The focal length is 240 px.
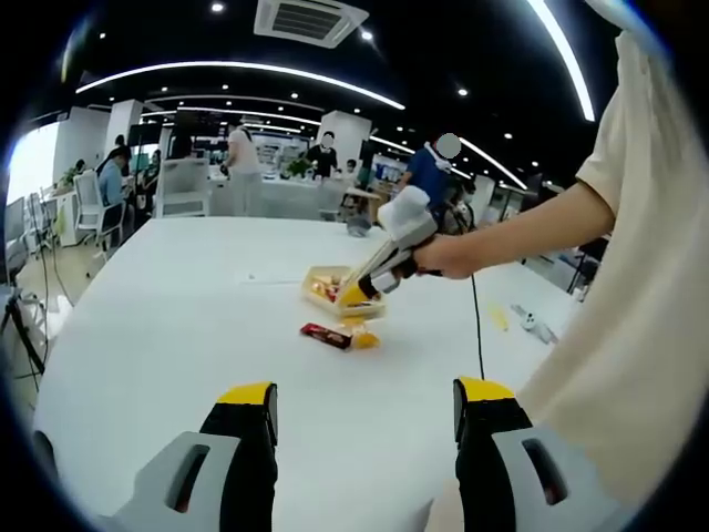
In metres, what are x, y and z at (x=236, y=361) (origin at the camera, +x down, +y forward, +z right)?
(0.138, 0.311, -0.193)

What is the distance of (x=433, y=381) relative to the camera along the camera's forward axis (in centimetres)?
36.8

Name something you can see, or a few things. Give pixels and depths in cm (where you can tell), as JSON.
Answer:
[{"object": "container", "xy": [321, 274], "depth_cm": 61.3}, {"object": "red packet", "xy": [325, 334], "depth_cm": 41.2}, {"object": "black cable", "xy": [479, 336]}]

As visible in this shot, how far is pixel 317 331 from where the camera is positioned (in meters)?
0.414

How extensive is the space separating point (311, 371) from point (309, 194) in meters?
2.419

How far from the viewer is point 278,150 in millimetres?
4989

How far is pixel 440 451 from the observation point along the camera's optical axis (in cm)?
24.1

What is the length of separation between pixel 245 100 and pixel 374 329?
6320 mm

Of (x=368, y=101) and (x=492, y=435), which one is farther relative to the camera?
(x=368, y=101)

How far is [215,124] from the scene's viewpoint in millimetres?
1914

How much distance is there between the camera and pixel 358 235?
108.3 centimetres

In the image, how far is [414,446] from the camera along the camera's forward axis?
9.76 inches

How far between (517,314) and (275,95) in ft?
19.548

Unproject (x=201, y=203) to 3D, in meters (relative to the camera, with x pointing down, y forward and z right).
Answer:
(-0.607, 1.637, -1.386)

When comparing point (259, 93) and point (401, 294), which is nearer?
point (401, 294)

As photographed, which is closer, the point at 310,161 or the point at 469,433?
the point at 469,433

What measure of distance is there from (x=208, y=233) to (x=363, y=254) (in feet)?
1.966

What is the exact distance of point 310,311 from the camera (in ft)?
1.580
